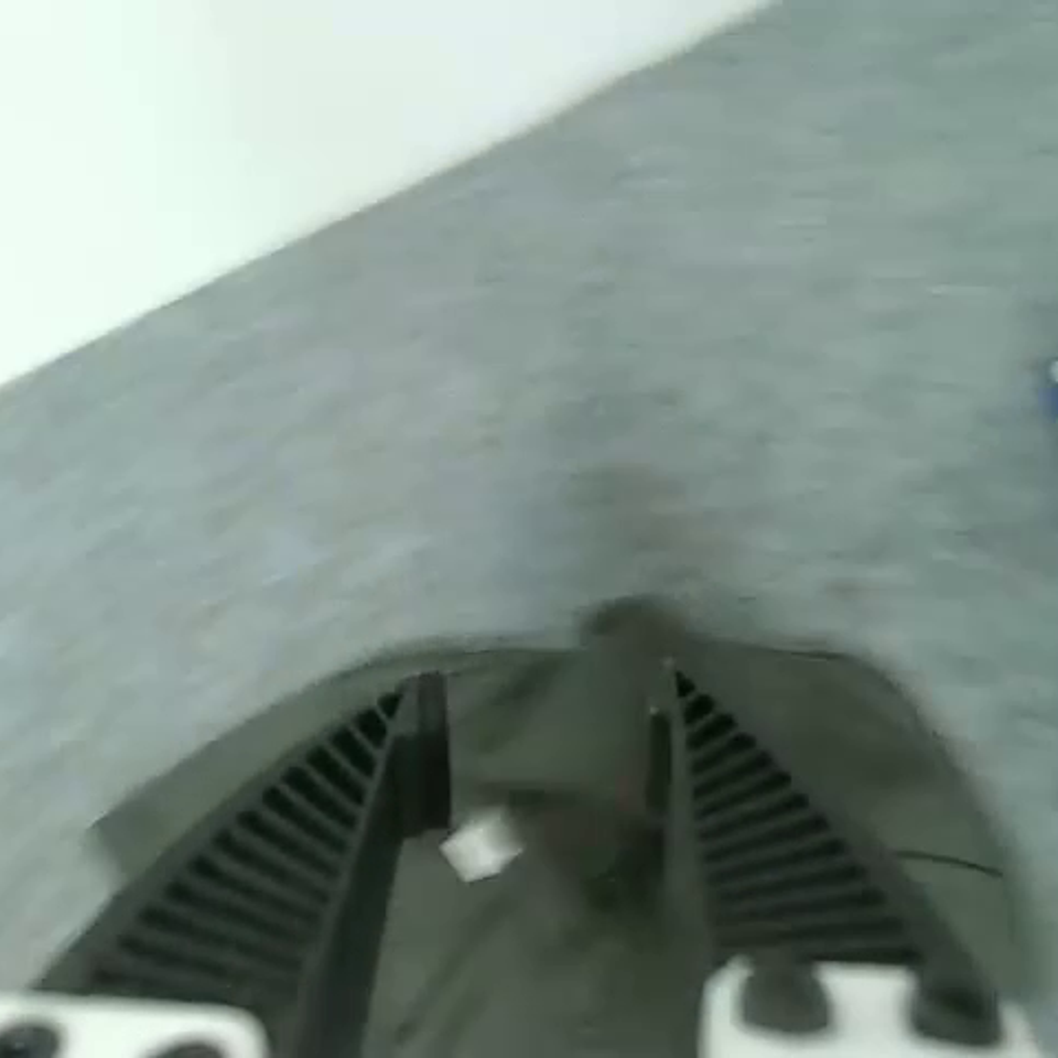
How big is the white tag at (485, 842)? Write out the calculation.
Actual size ≈ 2.4 cm
Opposite edges: (453, 866), (513, 824)
Apparent size = sqrt((513 - 453)^2 + (866 - 824)^2) = 73 px
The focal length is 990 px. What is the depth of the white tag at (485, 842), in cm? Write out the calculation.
Depth = focal length * actual size / apparent size = 990 * 2.4 / 73 = 32.5 cm
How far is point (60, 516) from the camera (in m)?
0.41
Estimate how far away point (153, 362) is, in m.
0.43
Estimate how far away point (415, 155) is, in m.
0.45
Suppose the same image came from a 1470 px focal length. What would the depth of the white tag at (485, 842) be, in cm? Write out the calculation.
Depth = focal length * actual size / apparent size = 1470 * 2.4 / 73 = 48.3 cm
